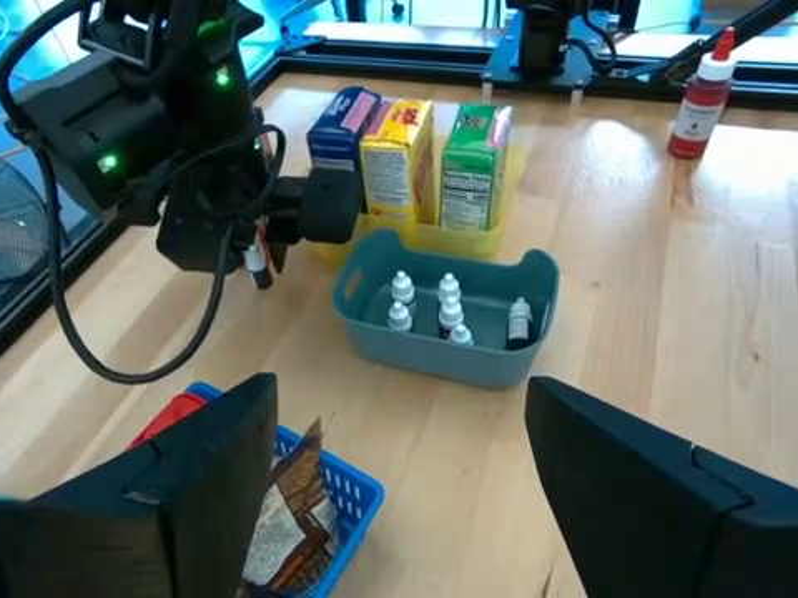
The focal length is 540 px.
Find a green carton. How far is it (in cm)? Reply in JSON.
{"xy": [476, 143], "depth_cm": 38.9}
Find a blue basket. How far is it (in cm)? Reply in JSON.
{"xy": [354, 490], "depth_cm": 30.7}
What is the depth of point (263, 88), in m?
0.763
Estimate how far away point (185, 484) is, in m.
0.063
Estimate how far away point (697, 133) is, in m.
0.518
